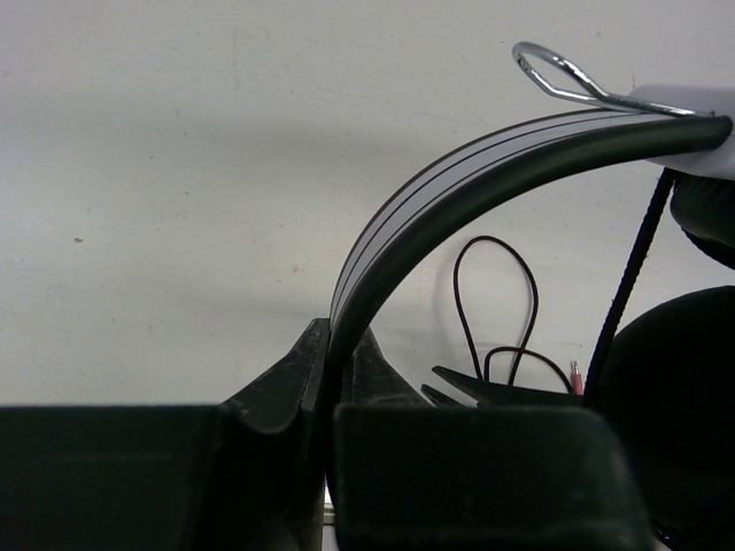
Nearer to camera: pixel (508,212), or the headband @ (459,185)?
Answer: the headband @ (459,185)
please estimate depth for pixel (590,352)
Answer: roughly 487 mm
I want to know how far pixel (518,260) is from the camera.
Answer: roughly 482 mm
